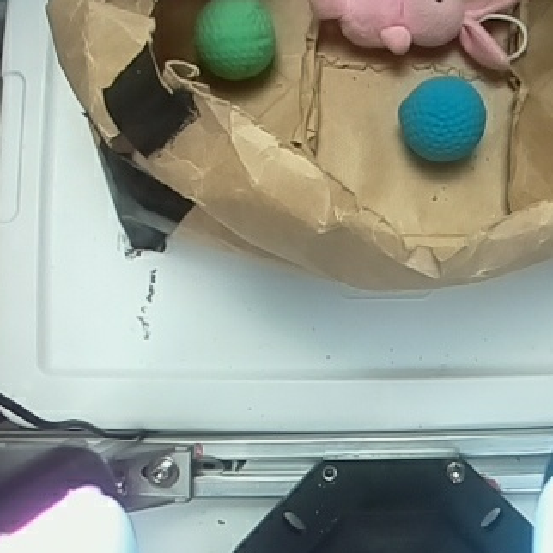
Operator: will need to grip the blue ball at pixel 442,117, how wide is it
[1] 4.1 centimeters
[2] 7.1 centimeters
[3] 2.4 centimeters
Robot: [1] 4.1 centimeters
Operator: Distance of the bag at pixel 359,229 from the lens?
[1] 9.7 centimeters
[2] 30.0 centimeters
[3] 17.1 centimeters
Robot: [3] 17.1 centimeters
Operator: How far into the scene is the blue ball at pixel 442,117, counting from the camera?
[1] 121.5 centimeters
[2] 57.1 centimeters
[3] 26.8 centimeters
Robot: [3] 26.8 centimeters
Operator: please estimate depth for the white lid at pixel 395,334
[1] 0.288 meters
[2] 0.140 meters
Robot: [1] 0.288 meters
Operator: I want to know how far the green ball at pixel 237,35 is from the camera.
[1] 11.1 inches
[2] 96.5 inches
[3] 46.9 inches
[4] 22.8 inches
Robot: [1] 11.1 inches
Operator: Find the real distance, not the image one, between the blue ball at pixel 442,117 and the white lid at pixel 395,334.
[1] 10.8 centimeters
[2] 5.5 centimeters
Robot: [1] 10.8 centimeters
